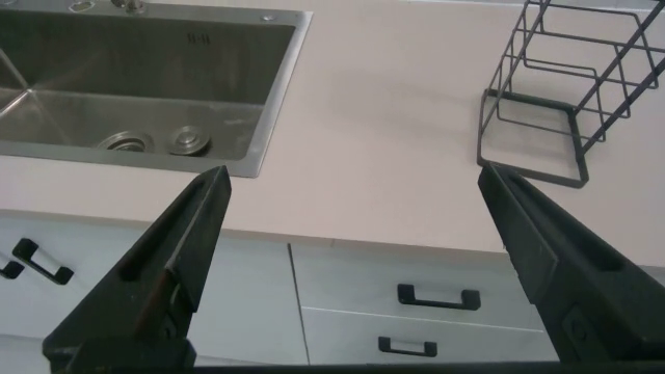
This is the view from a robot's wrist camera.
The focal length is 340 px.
[INFO] the point at <139, 221> depth from viewpoint: 0.365 m.
